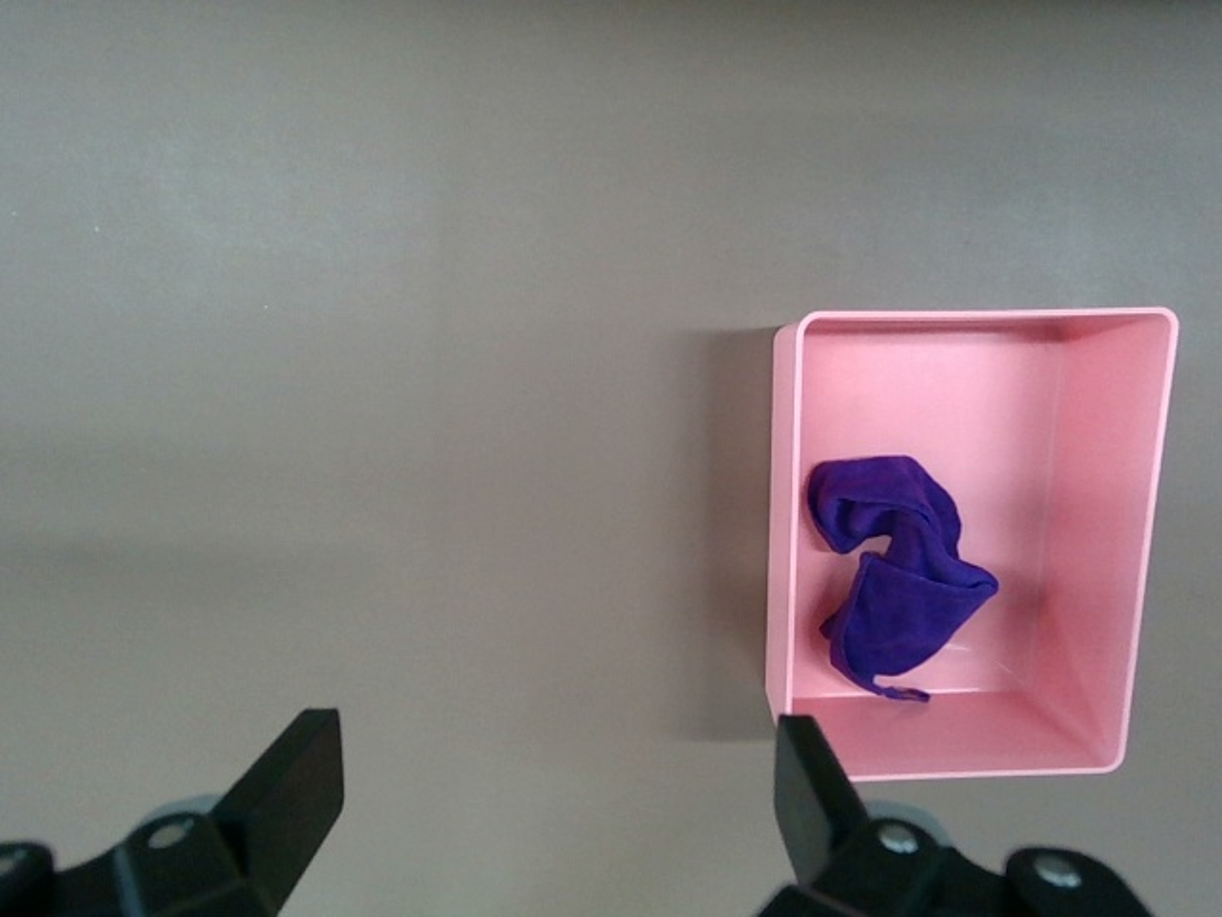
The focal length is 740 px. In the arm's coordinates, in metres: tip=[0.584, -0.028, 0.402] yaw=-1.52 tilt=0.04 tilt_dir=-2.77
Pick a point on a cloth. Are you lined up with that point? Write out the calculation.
Cloth: pixel (913, 593)
Where the gripper would land: (589, 456)
Gap right in the image ~ 0.233 m
Gap up in the image ~ -0.095 m
Image right, in the arm's axes = (cos(yaw), sin(yaw)) = (cos(-1.52), sin(-1.52)) = (0.051, -0.999)
Image up, in the arm's axes = (-sin(yaw), cos(yaw)) = (0.999, 0.051)
Move = gap right * image right + gap up * image up = 0.233 * (0.051, -0.999) + (-0.095) * (0.999, 0.051) = (-0.083, -0.238) m
New position = tip + move = (0.584, -0.028) + (-0.083, -0.238) = (0.501, -0.266) m
Length of the move = sqrt((-0.083)**2 + (-0.238)**2) = 0.252 m
Lined up (within 0.02 m)? 0.252 >= 0.02, so no
